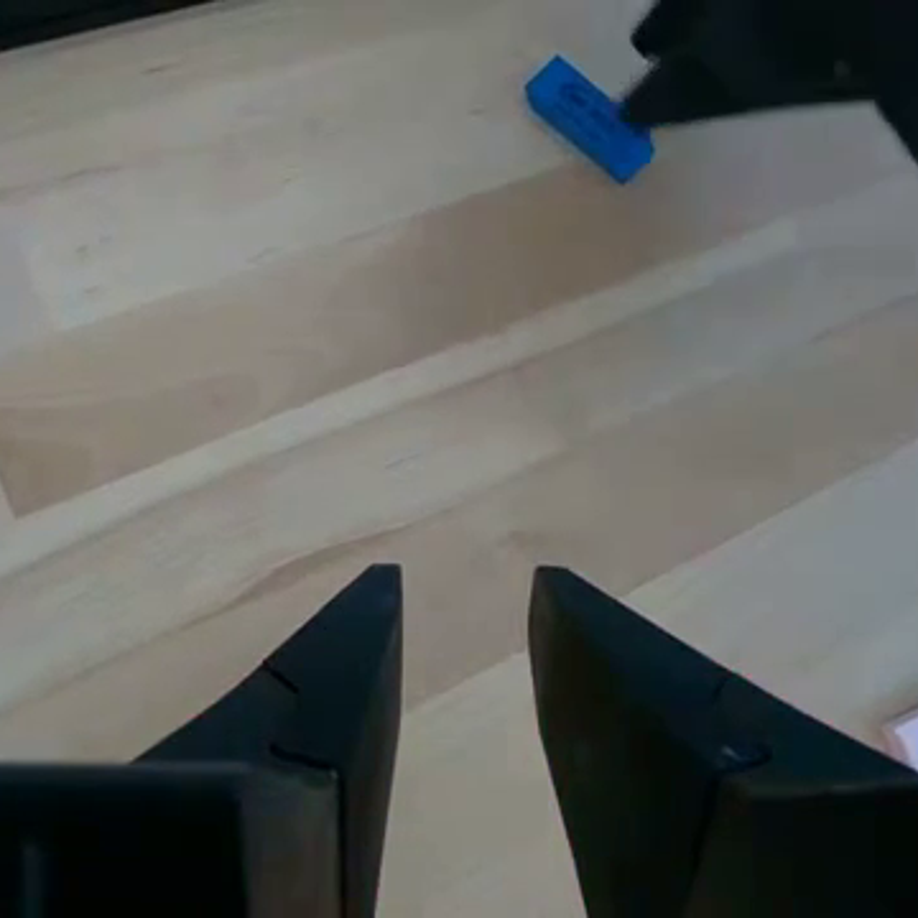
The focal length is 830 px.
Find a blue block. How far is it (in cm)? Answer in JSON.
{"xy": [592, 121], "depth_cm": 29.3}
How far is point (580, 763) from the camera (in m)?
0.085
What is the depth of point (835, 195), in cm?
31.4
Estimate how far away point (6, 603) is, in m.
0.220
